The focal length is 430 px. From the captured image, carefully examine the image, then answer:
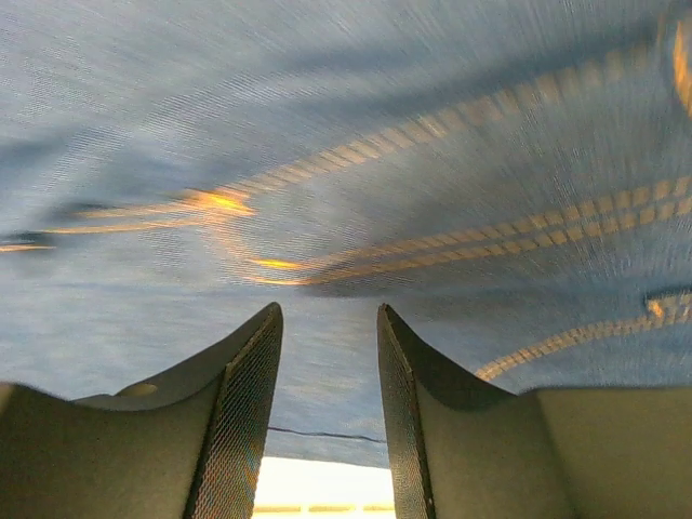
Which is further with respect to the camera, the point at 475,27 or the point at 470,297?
the point at 470,297

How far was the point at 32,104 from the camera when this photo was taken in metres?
0.185

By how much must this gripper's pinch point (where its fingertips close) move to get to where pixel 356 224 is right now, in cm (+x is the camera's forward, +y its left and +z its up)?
(2.6, -1.0, 3.4)

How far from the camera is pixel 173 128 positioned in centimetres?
17.2

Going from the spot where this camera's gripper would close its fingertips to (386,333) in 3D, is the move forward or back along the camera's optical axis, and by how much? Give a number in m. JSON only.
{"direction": "back", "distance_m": 0.029}

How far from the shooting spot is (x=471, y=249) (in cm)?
16.7

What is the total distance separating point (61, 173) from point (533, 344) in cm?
23.6

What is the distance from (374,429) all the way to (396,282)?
114 mm

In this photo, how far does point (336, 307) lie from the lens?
0.205 metres

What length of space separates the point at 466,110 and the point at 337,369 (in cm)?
14.8

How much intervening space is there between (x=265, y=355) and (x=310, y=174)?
0.078 m

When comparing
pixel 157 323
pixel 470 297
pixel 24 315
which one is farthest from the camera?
pixel 24 315

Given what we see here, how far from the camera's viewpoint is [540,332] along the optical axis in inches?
7.07

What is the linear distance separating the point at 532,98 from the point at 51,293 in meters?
0.288

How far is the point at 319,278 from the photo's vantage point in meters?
0.197

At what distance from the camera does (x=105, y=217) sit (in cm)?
21.4

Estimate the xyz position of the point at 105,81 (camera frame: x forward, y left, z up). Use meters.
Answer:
(0.169, 0.097, 0.074)

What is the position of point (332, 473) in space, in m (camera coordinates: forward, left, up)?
(0.299, 0.010, -0.147)

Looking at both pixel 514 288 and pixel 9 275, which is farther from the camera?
pixel 9 275

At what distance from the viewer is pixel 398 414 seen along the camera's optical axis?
0.095 m

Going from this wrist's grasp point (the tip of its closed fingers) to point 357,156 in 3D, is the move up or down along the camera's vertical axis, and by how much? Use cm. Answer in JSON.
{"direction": "up", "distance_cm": 5.8}

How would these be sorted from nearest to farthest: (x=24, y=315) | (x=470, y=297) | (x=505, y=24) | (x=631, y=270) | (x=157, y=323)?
(x=505, y=24)
(x=631, y=270)
(x=470, y=297)
(x=157, y=323)
(x=24, y=315)

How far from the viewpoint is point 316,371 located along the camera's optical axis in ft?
0.779

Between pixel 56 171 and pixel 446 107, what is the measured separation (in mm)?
186

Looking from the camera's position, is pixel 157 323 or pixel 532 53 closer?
pixel 532 53

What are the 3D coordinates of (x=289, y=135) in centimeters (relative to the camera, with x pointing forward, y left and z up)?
(16.1, 2.2, 4.9)

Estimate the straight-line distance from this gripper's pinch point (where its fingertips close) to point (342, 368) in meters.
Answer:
0.089
